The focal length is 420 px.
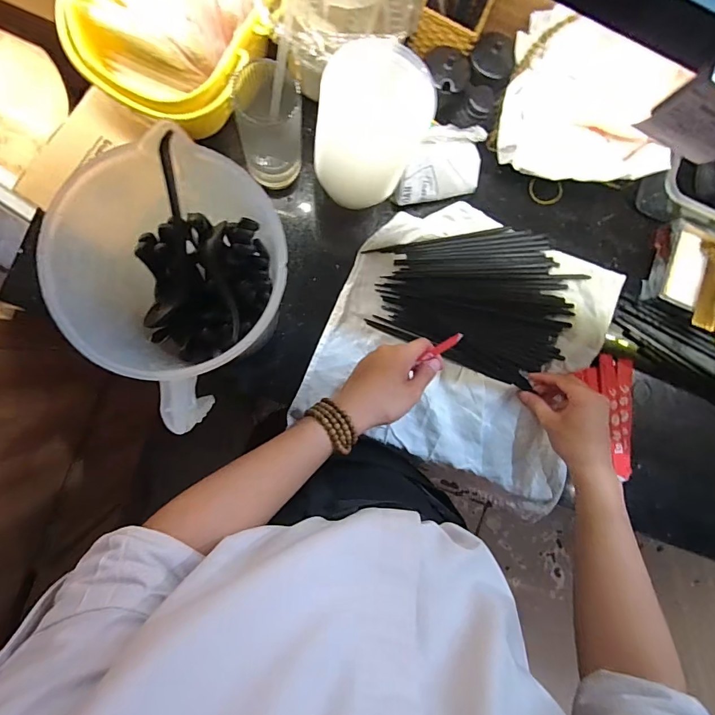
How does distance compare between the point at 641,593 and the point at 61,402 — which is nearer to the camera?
the point at 641,593

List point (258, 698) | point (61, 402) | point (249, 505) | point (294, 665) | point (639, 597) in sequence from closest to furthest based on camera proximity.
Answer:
point (258, 698)
point (294, 665)
point (249, 505)
point (639, 597)
point (61, 402)

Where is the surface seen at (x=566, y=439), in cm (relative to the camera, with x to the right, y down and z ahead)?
(25.1, 9.8, 50.8)

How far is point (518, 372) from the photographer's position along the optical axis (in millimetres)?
593

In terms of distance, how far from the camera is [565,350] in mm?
596

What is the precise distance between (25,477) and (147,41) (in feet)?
2.232

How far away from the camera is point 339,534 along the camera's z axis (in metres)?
0.321

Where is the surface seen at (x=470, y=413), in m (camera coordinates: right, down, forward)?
(0.154, 0.076, 0.576)

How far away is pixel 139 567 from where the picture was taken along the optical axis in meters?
0.295

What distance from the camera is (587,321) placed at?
602mm

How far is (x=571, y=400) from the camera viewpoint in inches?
20.81

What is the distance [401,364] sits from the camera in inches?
18.12

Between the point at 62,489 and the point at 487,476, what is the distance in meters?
0.800

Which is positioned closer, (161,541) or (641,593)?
(161,541)

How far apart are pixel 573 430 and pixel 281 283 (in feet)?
1.283

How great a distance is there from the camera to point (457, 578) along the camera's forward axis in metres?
0.337

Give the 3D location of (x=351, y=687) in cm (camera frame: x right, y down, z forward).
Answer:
(-0.3, 17.6, 22.6)

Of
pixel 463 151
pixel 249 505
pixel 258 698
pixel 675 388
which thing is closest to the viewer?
pixel 258 698

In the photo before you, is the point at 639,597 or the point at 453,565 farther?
the point at 639,597

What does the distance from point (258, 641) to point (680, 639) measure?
210.2 cm

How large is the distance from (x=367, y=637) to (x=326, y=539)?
0.072 metres

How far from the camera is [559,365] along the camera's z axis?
59.6 centimetres

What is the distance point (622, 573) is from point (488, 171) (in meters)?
0.517
